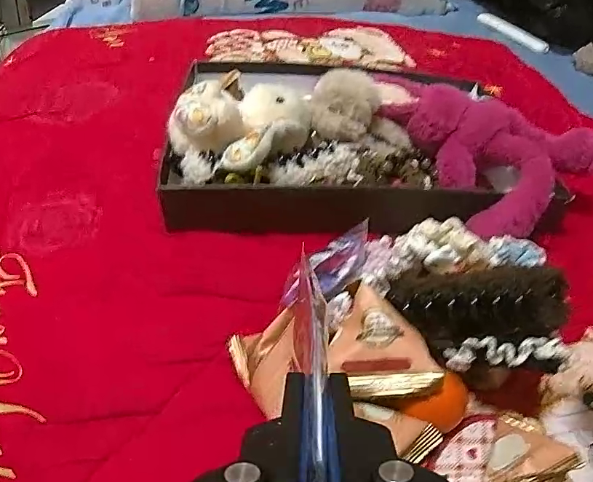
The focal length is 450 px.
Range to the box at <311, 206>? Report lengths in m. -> 0.292 m
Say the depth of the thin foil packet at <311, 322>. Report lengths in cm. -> 13.2 cm
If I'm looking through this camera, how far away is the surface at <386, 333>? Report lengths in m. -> 0.186 m
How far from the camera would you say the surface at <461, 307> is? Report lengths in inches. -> 7.9 in
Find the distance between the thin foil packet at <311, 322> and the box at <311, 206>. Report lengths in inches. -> 6.6 in
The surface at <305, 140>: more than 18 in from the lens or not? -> No
